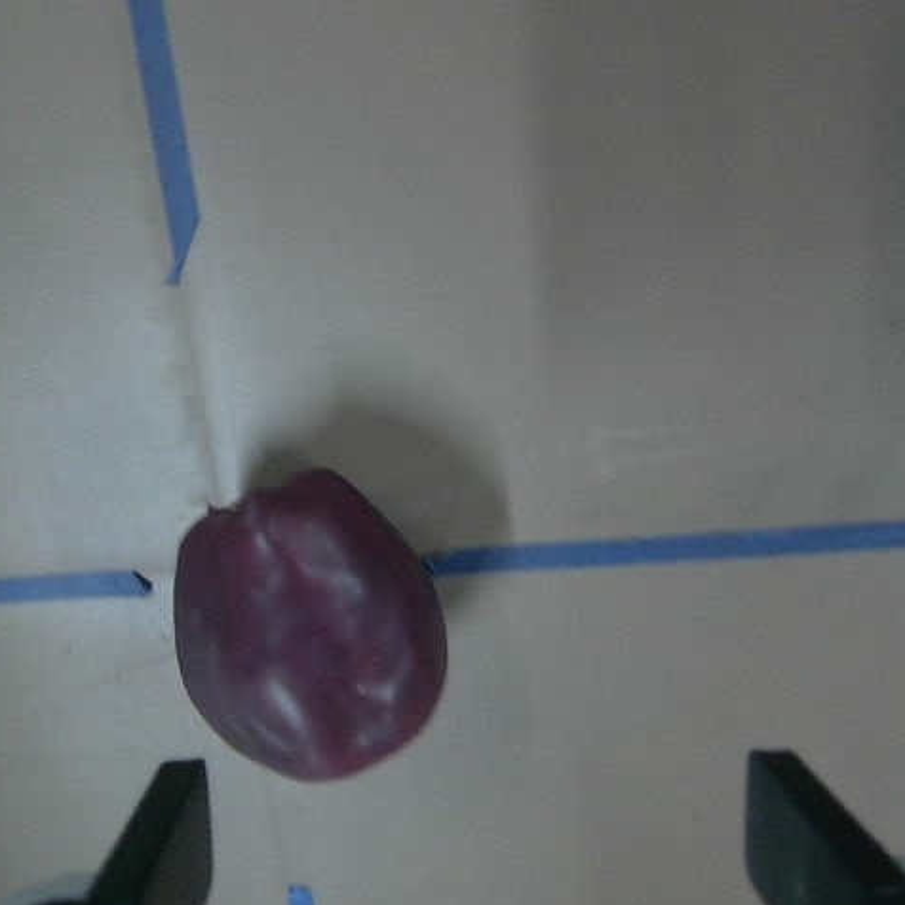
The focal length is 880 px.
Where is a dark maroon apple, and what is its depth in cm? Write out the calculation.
Position in the image: (308, 609)
Edge pixels: (251, 492), (362, 768)
Span in pixels = √((362 - 251)² + (768 - 492)²) = 297 px
Actual span ≈ 8.8 cm
Distance from the camera = focal length × actual span / span in pixels = 880 × 8.8 / 297 = 26.1 cm
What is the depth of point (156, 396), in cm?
28.1
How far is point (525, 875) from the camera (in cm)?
33.8
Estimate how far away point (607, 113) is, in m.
0.245
